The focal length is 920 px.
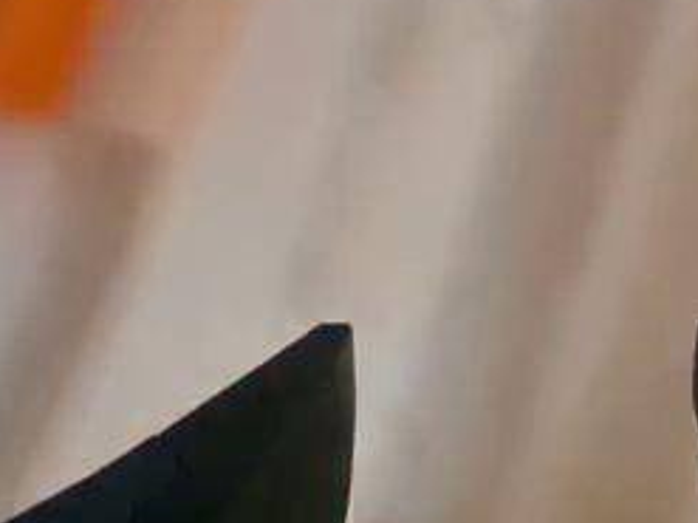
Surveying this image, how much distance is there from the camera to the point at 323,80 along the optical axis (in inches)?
11.14

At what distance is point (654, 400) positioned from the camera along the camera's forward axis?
243 mm

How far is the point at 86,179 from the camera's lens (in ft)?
0.951

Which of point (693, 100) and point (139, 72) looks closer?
point (693, 100)

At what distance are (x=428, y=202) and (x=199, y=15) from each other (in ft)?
0.322

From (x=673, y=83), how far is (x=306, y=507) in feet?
0.709

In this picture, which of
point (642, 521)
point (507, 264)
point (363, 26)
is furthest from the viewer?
point (363, 26)

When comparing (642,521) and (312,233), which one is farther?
(312,233)

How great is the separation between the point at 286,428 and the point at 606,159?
20.3 centimetres

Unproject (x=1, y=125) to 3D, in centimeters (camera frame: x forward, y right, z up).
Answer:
(30.0, -10.9, 4.3)

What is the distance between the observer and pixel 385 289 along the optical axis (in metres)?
0.265

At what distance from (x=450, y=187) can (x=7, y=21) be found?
128 millimetres

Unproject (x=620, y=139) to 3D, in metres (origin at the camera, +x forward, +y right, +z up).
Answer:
(0.261, 0.080, 0.036)

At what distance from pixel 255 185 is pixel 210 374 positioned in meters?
0.057

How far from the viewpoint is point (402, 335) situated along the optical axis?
0.261 metres

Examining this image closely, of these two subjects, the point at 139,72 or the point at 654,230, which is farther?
the point at 139,72

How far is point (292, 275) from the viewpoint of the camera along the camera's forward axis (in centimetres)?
27.1

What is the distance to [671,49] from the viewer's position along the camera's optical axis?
26.5 centimetres

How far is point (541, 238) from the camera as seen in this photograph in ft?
0.850

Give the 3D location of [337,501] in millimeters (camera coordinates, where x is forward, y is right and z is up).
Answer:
(97, -1, -25)

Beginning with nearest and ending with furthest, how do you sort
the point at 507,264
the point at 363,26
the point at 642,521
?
the point at 642,521, the point at 507,264, the point at 363,26

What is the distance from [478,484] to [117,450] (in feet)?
0.334

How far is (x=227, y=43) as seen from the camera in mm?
292
